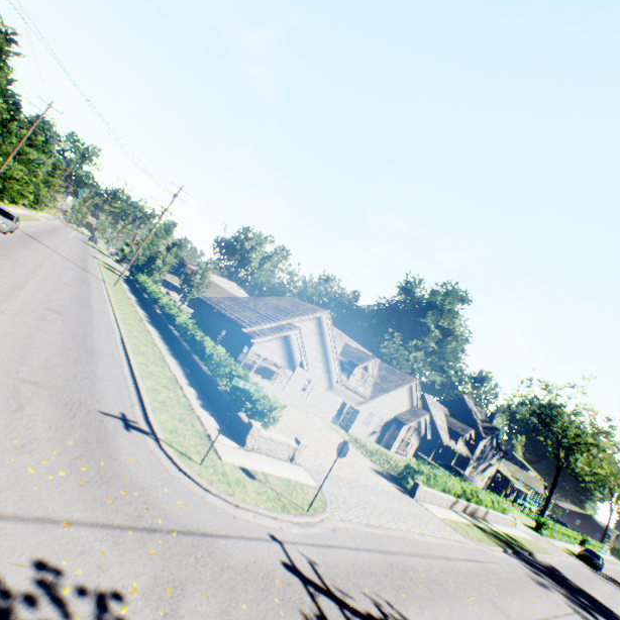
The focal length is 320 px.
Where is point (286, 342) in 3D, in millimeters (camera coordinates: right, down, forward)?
(-1654, 2319, 22394)

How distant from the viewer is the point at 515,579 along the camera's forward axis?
15499 mm

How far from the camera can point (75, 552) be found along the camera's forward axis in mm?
4478

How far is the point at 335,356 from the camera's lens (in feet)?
86.5

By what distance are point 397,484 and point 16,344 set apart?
20417 mm

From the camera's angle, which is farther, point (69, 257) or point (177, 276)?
point (177, 276)

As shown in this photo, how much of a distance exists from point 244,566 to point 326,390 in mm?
21355

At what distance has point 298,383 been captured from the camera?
2530 centimetres

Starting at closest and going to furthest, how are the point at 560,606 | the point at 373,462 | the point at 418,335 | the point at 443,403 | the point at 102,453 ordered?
the point at 102,453, the point at 560,606, the point at 373,462, the point at 443,403, the point at 418,335

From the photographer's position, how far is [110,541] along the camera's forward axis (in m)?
4.96

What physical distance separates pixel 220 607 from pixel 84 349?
10251mm

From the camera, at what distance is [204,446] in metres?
9.70

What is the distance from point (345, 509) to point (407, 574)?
2.65 meters

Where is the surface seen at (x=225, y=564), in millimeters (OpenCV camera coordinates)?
(-1551, 4695, 5866)

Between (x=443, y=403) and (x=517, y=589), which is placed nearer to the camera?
(x=517, y=589)

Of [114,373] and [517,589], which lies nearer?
[114,373]

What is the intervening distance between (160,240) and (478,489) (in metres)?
70.2

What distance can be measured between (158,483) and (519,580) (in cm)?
1864

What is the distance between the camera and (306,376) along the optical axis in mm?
25597

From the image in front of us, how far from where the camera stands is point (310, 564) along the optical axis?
738 centimetres

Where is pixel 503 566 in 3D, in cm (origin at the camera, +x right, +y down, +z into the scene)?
(975, 1299, 1628)

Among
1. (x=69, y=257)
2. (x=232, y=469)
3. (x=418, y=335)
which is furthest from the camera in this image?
(x=418, y=335)

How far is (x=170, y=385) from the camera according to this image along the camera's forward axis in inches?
520
